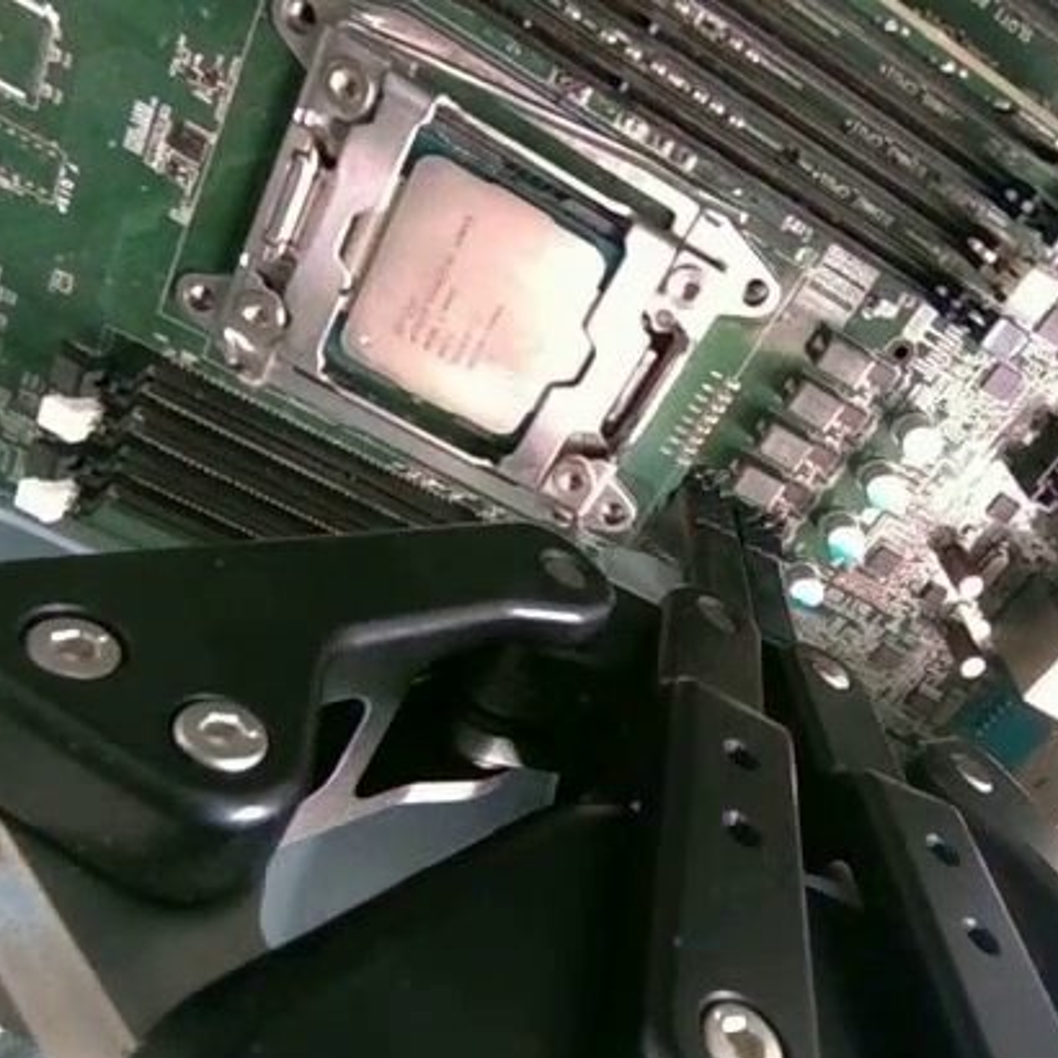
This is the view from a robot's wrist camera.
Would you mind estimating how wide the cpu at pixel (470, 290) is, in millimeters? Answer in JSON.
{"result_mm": 43}
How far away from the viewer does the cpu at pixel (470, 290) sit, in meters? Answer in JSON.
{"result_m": 0.192}
